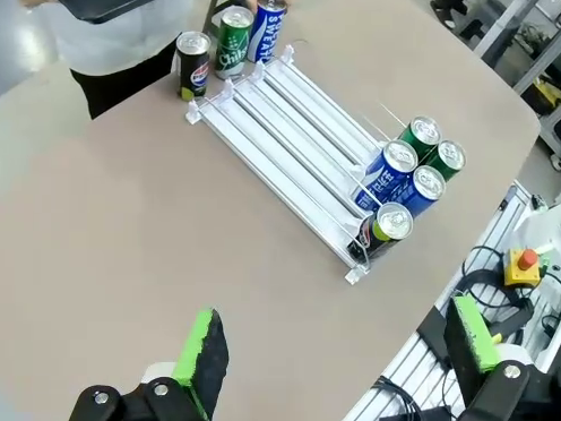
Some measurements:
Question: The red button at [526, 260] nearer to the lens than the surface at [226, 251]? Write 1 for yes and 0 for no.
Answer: 0

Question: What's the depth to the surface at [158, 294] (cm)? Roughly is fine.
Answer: 54 cm.

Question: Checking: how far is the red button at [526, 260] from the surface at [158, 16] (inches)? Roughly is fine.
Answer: 35 in.

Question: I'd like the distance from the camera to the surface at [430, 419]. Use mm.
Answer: 667 mm.

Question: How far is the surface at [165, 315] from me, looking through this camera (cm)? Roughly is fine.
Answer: 53 cm.

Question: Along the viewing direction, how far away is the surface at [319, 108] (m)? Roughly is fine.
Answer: 0.72 m.

